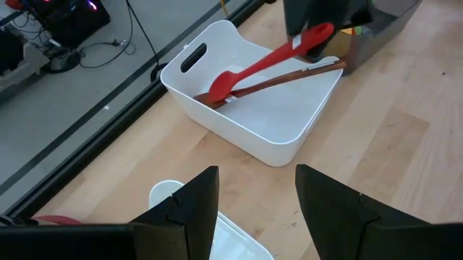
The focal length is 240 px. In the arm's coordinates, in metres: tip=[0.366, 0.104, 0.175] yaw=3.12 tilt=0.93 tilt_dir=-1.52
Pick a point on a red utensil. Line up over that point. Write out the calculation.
Red utensil: at (317, 33)
Spot straight below the gripper: (259, 237)
Error right in the picture: about 0.067 m
Error up in the picture: about 0.158 m
Picture right, in the arm's axes = (cos(yaw), sin(yaw)) = (cos(3.12), sin(3.12)) = (-1.000, 0.022)
Picture up, in the arm's axes = (-sin(yaw), cos(yaw)) = (-0.022, -1.000)
Move = error right * picture right + error up * picture up = 0.067 * (-1.000, 0.022) + 0.158 * (-0.022, -1.000) = (-0.070, -0.157) m
Target = tip + move = (0.366, 0.104) + (-0.070, -0.157) = (0.296, -0.053) m
Length of the move = sqrt((-0.070)^2 + (-0.157)^2) = 0.172 m
Lined up before the move (within 0.02 m)? 0.172 >= 0.02, so no
